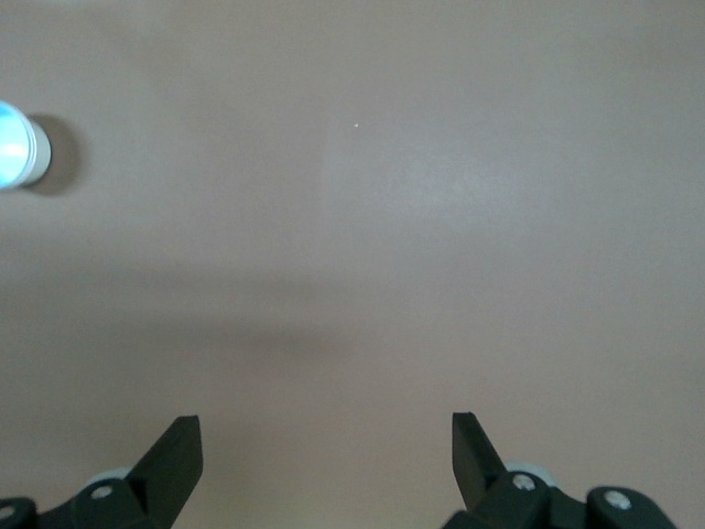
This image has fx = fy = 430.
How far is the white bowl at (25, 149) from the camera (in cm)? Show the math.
True size ~ 9.9 cm
Opposite edges: (25, 115), (25, 185)
Size in pixels = 185 - 115 = 70 px
Distance = focal length * true size / size in pixels = 430 * 9.9 / 70 = 60.8 cm
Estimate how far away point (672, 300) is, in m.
0.62
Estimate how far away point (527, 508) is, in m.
0.10
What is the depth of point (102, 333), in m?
0.67
